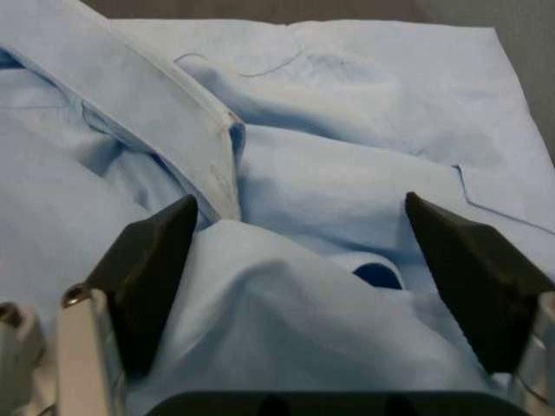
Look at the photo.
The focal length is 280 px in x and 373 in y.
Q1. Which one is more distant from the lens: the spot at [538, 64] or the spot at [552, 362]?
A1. the spot at [538, 64]

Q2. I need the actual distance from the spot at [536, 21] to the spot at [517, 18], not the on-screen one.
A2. approximately 17 millimeters

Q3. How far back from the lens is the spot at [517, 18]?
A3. approximately 305 millimeters

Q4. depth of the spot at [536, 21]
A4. approximately 295 millimeters

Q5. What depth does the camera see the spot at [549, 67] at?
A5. approximately 299 millimeters

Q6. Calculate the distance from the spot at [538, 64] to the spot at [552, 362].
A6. approximately 357 millimeters

